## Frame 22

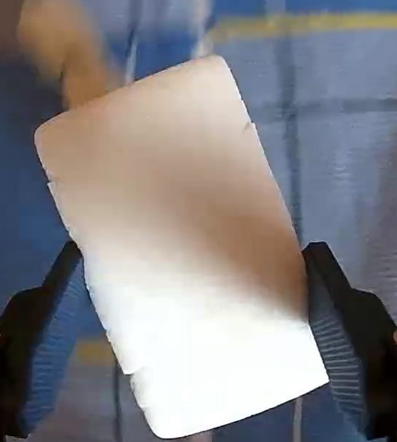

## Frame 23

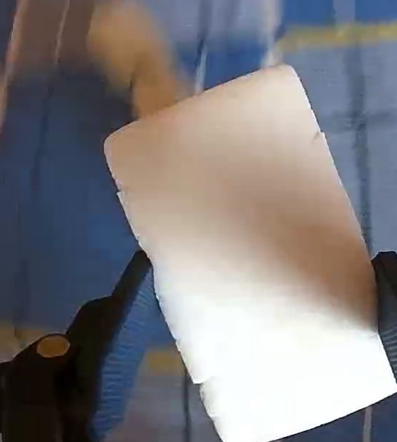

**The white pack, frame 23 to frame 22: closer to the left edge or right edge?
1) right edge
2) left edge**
2)

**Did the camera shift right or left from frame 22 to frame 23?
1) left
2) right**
1)

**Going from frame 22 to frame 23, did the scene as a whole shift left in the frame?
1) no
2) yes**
1)

